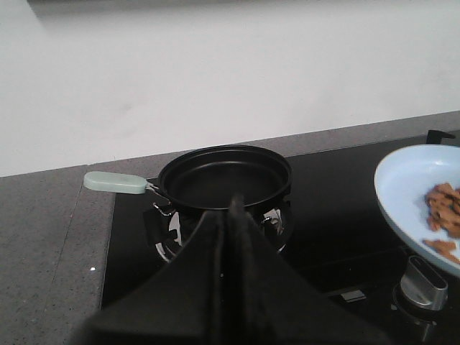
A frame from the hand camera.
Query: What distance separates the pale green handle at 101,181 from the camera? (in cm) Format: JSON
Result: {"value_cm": 37.0}
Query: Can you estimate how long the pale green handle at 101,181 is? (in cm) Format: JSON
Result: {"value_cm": 6.3}
